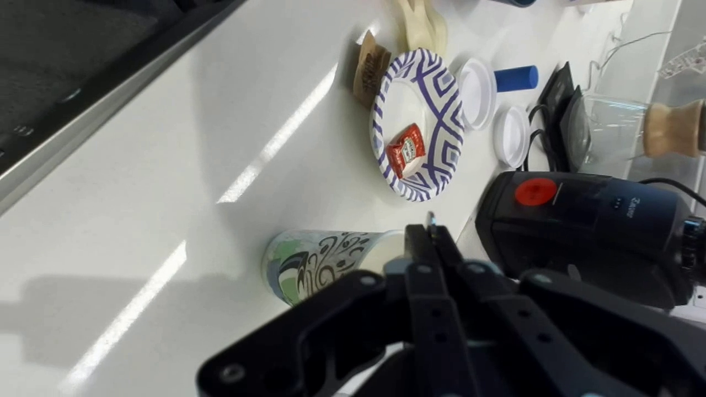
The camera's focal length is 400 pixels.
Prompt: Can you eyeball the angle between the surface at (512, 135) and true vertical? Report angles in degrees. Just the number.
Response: 88

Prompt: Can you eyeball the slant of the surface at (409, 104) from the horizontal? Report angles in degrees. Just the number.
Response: 2

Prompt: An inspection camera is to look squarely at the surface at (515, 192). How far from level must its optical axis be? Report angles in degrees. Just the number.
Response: 4

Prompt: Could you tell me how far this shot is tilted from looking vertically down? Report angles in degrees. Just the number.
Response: 44

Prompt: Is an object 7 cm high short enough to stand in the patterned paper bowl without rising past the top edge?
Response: Nope

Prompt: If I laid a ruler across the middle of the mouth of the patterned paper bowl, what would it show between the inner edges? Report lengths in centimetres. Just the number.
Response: 14

